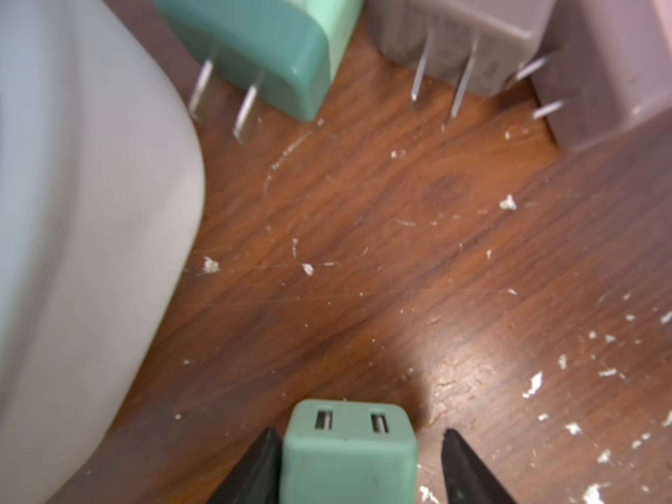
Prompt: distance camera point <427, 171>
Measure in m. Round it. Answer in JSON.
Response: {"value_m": 0.10}

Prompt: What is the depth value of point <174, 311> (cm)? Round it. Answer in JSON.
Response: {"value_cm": 10}

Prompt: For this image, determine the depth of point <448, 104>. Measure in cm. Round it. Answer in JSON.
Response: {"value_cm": 10}

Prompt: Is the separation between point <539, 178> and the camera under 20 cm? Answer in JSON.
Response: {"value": true}

